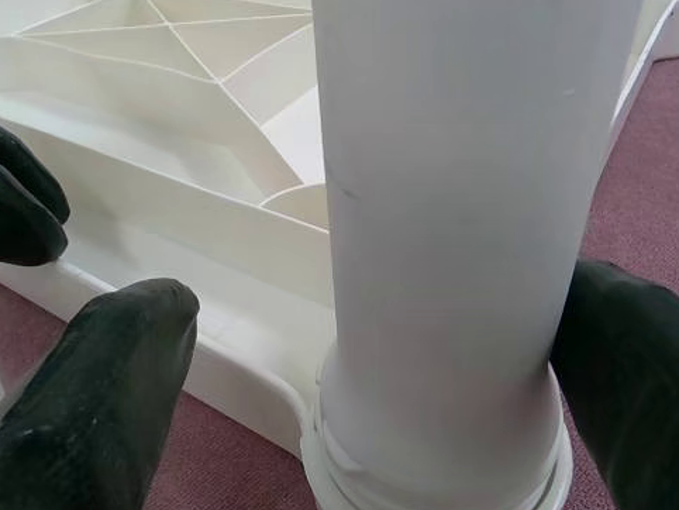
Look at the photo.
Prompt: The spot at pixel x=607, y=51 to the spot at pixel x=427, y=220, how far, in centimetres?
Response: 2.6 centimetres

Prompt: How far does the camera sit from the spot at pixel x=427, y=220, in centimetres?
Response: 6.9 centimetres

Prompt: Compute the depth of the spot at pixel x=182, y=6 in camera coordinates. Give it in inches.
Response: 14.5 inches

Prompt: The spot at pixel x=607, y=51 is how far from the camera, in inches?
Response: 2.5 inches

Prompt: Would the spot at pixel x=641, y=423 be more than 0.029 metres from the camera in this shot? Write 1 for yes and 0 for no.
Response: 1

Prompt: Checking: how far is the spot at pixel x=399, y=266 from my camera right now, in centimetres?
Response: 7.3 centimetres

